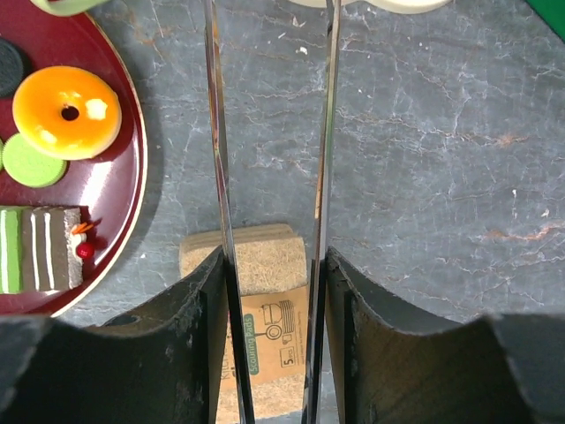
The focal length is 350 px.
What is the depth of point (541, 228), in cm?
37.8
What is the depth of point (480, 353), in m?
0.035
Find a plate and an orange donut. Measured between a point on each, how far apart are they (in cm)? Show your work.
Plate: at (104, 185), depth ≈ 29.0 cm
Orange donut: at (65, 109), depth ≈ 25.8 cm
Gap in the image plane ≈ 5.5 cm
Depth gap = 29.0 − 25.8 = 3.2 cm
Total distance = √(gap in the image plane² + depth gap²) = √(5.5² + 3.2²) = 6.4 cm
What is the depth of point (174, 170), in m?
0.303
